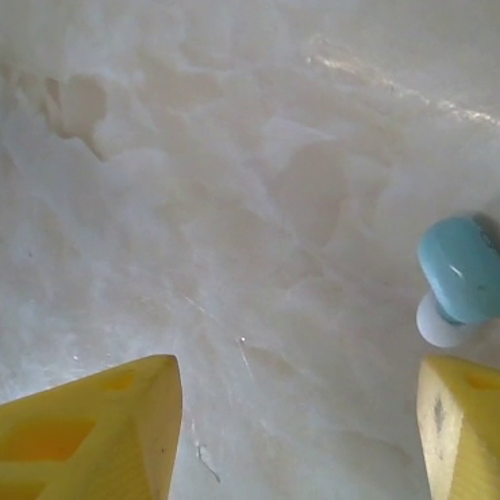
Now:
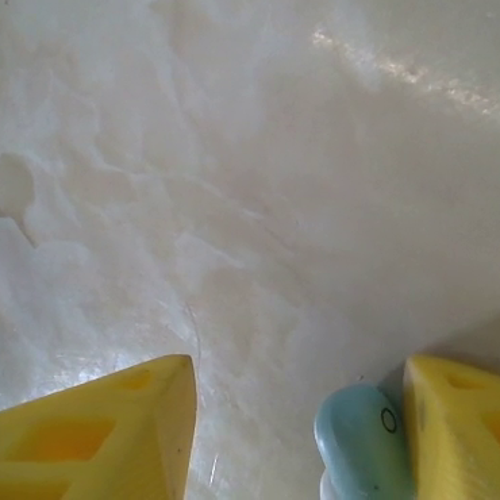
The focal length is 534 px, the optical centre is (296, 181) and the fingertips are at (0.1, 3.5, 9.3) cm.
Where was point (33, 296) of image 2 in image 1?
[98, 211]
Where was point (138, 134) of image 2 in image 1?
[227, 33]
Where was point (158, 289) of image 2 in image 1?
[242, 178]
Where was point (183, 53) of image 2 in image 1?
out of view
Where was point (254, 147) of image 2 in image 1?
[350, 27]
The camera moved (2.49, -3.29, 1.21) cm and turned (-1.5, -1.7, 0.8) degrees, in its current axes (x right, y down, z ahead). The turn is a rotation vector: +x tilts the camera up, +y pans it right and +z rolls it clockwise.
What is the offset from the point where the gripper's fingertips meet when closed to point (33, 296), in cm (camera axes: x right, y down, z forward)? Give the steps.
In image 1: (98, 211)
Lens distortion: small
With the camera's turn undone = (98, 211) rotated by (1.5, 1.7, -0.8) degrees = (116, 199)
Parallax in y = 199 − 296 = -97 px
Pixels from centre = 199 − 181 = 18 px
Depth = (focal length × move down − pixels from centre × move ahead) ÷ parallax = (534 × (-3.29) − 18 × 1.21) ÷ (-97) = (-1756.86 − 21.78) ÷ (-97) = -1778.64 ÷ (-97) = 18.3 cm
Right of the camera = (x − centre x) × depth ÷ focal length = (33 − 296) × 18.3 ÷ 534 = -9.0 cm
Down from the camera = (y − centre y) × depth ÷ focal length = (296 − 181) × 18.3 ÷ 534 = 3.9 cm
From the fingertips = (right, down, depth) − fingertips = (-9.0, 3.9, 18.3) − (0.1, 3.5, 9.3) = (-9.1, 0.4, 9.0) cm
Is that point where the fingertips would close? no
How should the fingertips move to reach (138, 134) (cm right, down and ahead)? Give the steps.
In image 1: (227, 33)
Lens distortion: small
With the camera's turn undone = (227, 33) rotated by (1.5, 1.7, -0.8) degrees = (240, 19)
Parallax in y = 19 − 134 = -115 px
Pixels from centre = 19 − 181 = -162 px
Depth = (focal length × move down − pixels from centre × move ahead) ÷ parallax = (534 × (-3.29) − (-162) × 1.21) ÷ (-115) = (-1756.86 − (-196.02)) ÷ (-115) = -1560.84 ÷ (-115) = 13.6 cm
Right of the camera = (x − centre x) × depth ÷ focal length = (138 − 296) × 13.6 ÷ 534 = -4.0 cm
Down from the camera = (y − centre y) × depth ÷ focal length = (134 − 181) × 13.6 ÷ 534 = -1.2 cm
From the fingertips = (right, down, depth) − fingertips = (-4.0, -1.2, 13.6) − (0.1, 3.5, 9.3) = (-4.1, -4.7, 4.3) cm
Is that point where the fingertips would close? no
